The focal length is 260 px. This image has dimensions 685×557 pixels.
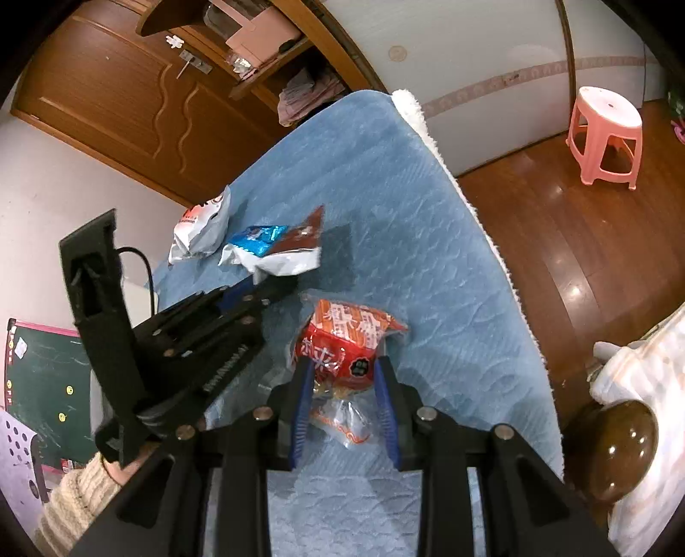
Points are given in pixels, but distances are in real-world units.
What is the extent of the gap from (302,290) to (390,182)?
0.340 feet

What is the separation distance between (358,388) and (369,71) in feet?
2.294

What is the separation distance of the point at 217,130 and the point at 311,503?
1.473 m

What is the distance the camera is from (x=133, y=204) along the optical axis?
1043 millimetres

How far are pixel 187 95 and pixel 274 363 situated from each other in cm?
135.4

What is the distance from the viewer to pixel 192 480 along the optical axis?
0.159ft

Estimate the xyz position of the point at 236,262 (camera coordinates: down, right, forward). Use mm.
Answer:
(-32, -106, 244)

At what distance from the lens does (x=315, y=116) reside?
0.270m

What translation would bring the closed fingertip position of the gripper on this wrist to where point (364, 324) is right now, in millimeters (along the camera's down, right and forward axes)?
(-22, 10, 3)

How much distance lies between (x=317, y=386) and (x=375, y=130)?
0.704 feet

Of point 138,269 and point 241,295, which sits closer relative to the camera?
point 241,295

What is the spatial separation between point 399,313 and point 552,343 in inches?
28.78

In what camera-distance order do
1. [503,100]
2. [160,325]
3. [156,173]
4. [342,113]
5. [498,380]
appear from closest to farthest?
1. [498,380]
2. [160,325]
3. [342,113]
4. [503,100]
5. [156,173]

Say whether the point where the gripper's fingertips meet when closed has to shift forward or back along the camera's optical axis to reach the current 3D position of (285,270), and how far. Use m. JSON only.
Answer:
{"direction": "forward", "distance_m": 0.037}

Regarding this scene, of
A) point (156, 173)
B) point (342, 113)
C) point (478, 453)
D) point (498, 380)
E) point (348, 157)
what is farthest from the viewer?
point (156, 173)

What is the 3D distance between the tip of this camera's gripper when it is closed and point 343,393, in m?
0.015

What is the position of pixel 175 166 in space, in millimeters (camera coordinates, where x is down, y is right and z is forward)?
(-734, -954, 1135)

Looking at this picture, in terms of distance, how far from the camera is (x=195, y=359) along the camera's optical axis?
0.375 ft

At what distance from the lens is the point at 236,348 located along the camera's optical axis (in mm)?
122

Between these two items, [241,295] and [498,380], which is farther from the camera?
[241,295]

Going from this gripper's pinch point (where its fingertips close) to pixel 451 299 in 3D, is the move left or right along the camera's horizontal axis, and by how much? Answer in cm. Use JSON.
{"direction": "right", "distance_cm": 5.7}

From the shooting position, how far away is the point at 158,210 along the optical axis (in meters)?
1.195

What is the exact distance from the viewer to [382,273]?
160 millimetres

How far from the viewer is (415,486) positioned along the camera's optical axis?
110 mm

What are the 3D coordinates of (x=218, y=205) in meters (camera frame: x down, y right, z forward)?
(-0.099, -0.139, 0.255)

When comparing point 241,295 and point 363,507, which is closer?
point 363,507

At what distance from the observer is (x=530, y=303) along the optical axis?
0.645 meters
